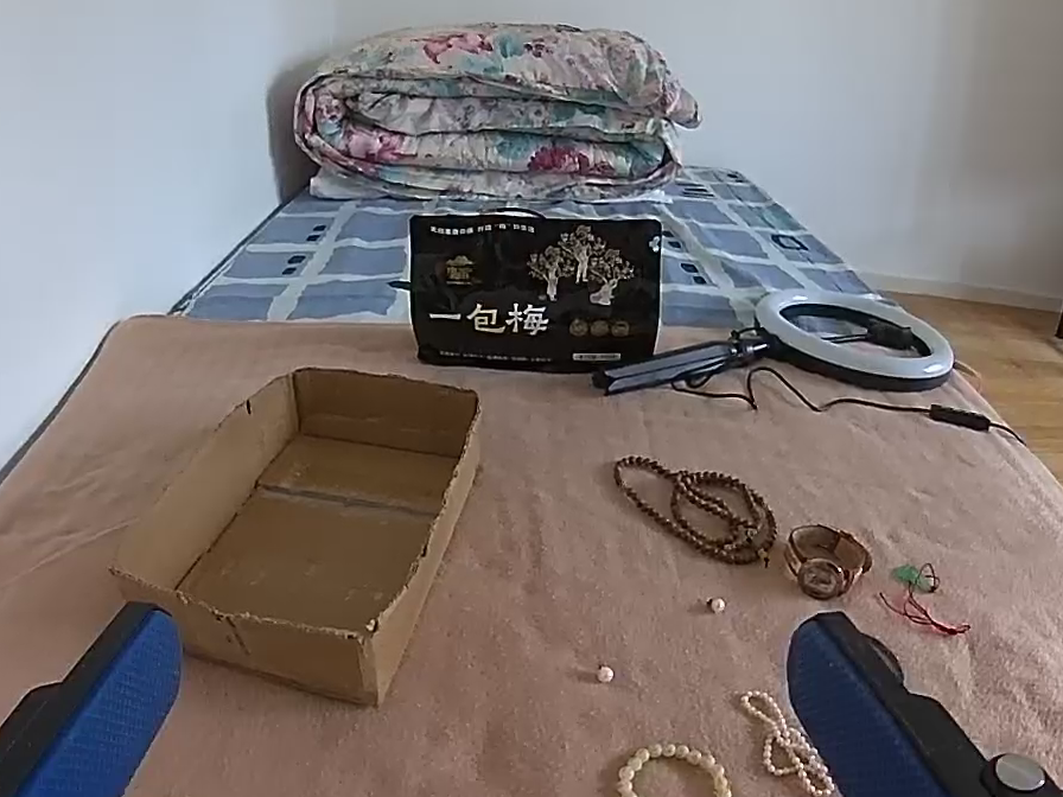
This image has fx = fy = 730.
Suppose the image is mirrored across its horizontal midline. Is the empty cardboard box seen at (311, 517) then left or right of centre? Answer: Left.
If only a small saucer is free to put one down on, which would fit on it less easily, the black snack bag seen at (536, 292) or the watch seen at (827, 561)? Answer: The black snack bag.
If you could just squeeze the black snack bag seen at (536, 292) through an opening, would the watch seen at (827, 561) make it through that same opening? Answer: Yes.
